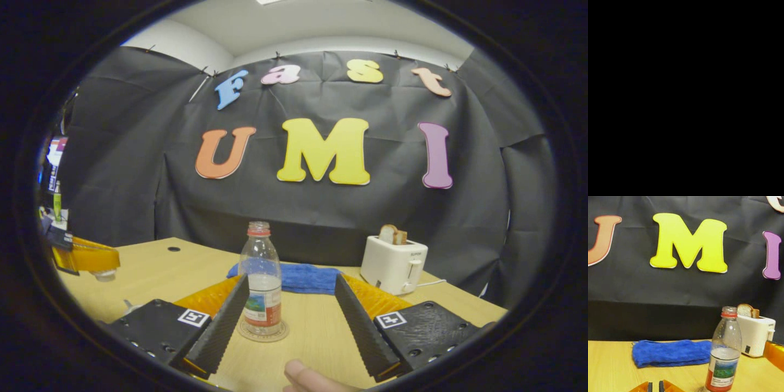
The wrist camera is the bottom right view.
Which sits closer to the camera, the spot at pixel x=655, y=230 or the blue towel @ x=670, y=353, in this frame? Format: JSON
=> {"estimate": "blue towel @ x=670, y=353"}
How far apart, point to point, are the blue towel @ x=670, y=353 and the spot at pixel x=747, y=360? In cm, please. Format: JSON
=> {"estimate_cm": 28.0}
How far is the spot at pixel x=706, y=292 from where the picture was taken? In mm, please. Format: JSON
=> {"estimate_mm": 684}
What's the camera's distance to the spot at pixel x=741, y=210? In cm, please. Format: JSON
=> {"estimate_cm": 75.9}
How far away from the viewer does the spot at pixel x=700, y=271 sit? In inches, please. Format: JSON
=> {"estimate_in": 26.9}
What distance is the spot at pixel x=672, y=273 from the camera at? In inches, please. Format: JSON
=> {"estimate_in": 25.7}
